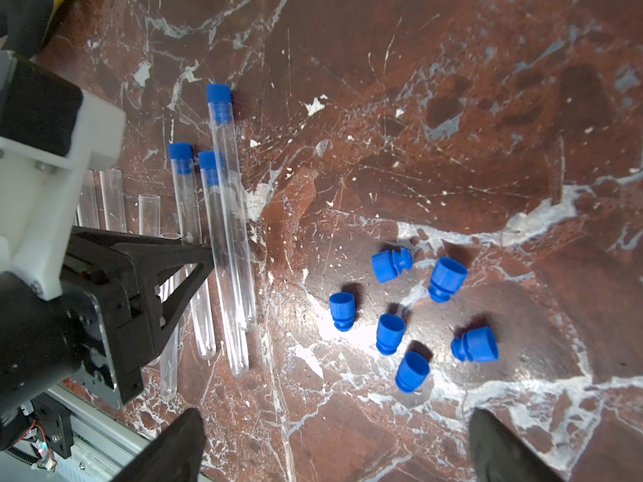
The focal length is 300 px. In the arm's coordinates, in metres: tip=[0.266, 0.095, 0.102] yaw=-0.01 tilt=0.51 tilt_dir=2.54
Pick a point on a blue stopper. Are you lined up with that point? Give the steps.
Blue stopper: pixel (450, 274)
Going straight down, the gripper lands at: (404, 310)
Offset right in the picture ≈ 0.025 m
Offset up in the picture ≈ 0.028 m
Picture right, in the arm's axes = (cos(yaw), sin(yaw)) = (cos(-0.01), sin(-0.01)) = (1.000, -0.010)
Picture up, in the arm's axes = (-sin(yaw), cos(yaw)) = (0.010, 1.000)
Move = offset right × picture right + offset up × picture up = 0.025 × (1.000, -0.010) + 0.028 × (0.010, 1.000) = (0.025, 0.028) m
Target = tip + move = (0.266, 0.095) + (0.025, 0.028) = (0.291, 0.123) m
Length of the move = √(0.025² + 0.028²) = 0.038 m
Lined up (within 0.02 m)? 0.038 ≥ 0.02, so no
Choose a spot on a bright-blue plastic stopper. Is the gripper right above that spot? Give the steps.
Bright-blue plastic stopper: pixel (474, 346)
Going straight down, the gripper lands at: (404, 310)
Offset right in the picture ≈ 0.039 m
Offset up in the picture ≈ -0.006 m
Picture right, in the arm's axes = (cos(yaw), sin(yaw)) = (cos(-0.01), sin(-0.01)) = (1.000, -0.010)
Picture up, in the arm's axes = (-sin(yaw), cos(yaw)) = (0.010, 1.000)
Move = offset right × picture right + offset up × picture up = 0.039 × (1.000, -0.010) + (-0.006) × (0.010, 1.000) = (0.039, -0.006) m
Target = tip + move = (0.266, 0.095) + (0.039, -0.006) = (0.305, 0.089) m
Length of the move = √(0.039² + (-0.006)²) = 0.039 m
Lined up (within 0.02 m)? 0.039 ≥ 0.02, so no
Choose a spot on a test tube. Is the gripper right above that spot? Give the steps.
Test tube: pixel (225, 272)
Going straight down, the gripper lands at: (404, 310)
Offset right in the picture ≈ -0.135 m
Offset up in the picture ≈ 0.008 m
Picture right, in the arm's axes = (cos(yaw), sin(yaw)) = (cos(-0.01), sin(-0.01)) = (1.000, -0.010)
Picture up, in the arm's axes = (-sin(yaw), cos(yaw)) = (0.010, 1.000)
Move = offset right × picture right + offset up × picture up = -0.135 × (1.000, -0.010) + 0.008 × (0.010, 1.000) = (-0.135, 0.009) m
Target = tip + move = (0.266, 0.095) + (-0.135, 0.009) = (0.131, 0.104) m
Length of the move = √((-0.135)² + 0.009²) = 0.135 m
Lined up (within 0.02 m)? 0.135 ≥ 0.02, so no
